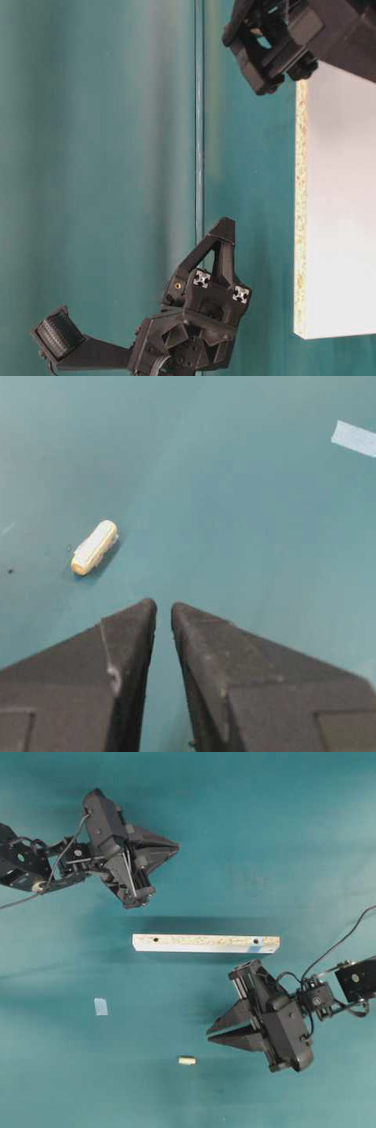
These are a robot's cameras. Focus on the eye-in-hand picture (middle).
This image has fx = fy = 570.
Judging by the image, how wide do you think the rod at 94,547 is? Use a full sentence.
=> The span of the rod at 94,547 from edge to edge is 10 mm.
Range to the small pale-blue flat square at 359,437? Use a full sentence.
=> From the look of it, the small pale-blue flat square at 359,437 is 303 mm from the camera.
Give the 3D distance separating the rod at 94,547 and the small pale-blue flat square at 359,437. Use a full sentence.
=> From the rod at 94,547 to the small pale-blue flat square at 359,437 it is 168 mm.
